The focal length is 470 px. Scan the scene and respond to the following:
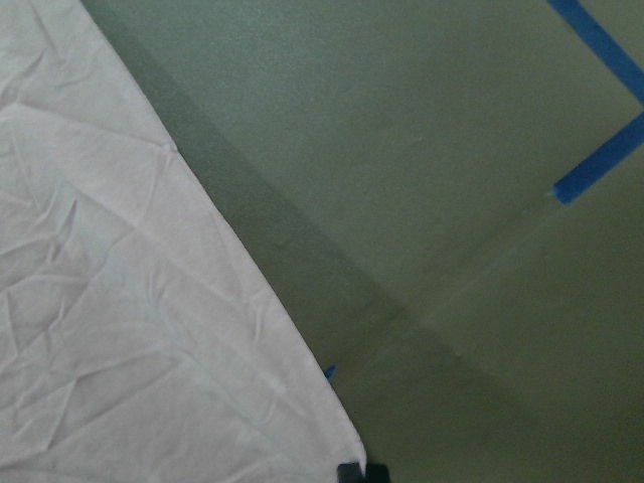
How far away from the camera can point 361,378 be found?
195mm

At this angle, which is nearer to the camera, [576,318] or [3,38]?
[576,318]

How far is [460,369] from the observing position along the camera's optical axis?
0.194 m

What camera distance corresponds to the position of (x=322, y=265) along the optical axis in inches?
7.88

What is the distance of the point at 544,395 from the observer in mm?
191

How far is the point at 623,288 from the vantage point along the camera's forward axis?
193 mm

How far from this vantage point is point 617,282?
19.4cm

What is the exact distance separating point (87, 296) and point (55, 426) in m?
0.057

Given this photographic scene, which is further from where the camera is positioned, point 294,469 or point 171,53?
point 171,53

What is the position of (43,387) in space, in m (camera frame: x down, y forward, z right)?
(0.064, 0.200, -0.121)

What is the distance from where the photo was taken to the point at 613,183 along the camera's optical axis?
0.197m

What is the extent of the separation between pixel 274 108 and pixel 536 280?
5.33 inches

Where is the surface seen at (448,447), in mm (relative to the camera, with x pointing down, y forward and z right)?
(85, 191, 51)

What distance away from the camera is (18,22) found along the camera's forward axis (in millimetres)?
216

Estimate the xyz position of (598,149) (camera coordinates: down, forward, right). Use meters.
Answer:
(-0.039, 0.199, 0.118)

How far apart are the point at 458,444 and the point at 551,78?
6.33 inches

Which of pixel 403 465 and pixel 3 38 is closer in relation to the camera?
pixel 403 465

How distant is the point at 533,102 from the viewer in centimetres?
20.2

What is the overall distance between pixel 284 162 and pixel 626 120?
5.85 inches

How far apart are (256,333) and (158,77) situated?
124mm

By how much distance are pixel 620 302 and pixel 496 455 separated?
82 millimetres
